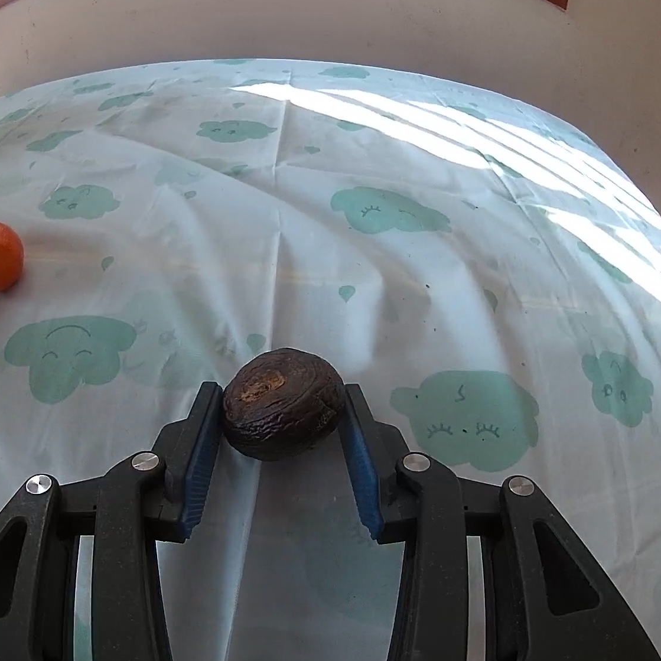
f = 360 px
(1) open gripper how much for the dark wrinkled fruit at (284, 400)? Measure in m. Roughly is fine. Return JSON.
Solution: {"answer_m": 0.04}
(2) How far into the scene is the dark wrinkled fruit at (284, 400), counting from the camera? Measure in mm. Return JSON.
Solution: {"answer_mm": 99}
